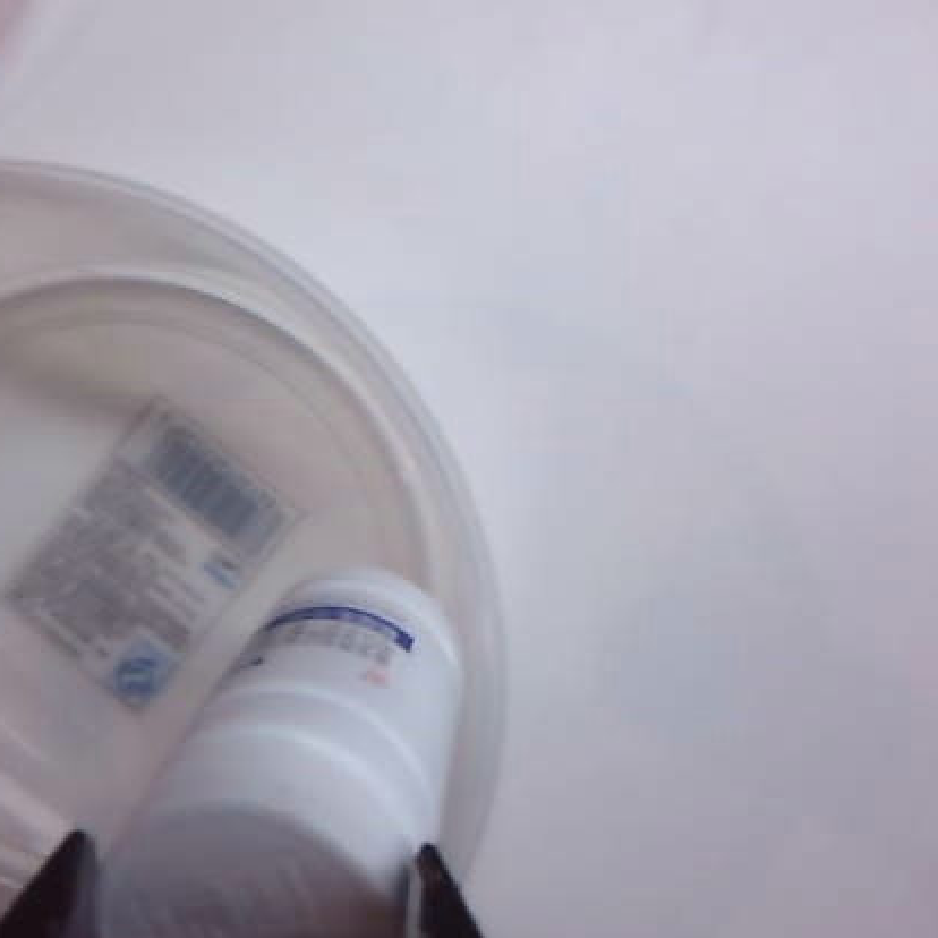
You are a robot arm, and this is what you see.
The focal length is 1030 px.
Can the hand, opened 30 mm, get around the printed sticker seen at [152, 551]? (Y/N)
N
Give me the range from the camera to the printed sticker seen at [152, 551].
23.1 cm
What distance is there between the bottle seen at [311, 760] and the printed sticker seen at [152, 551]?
13.0 cm
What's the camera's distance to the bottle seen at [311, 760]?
10.8 cm
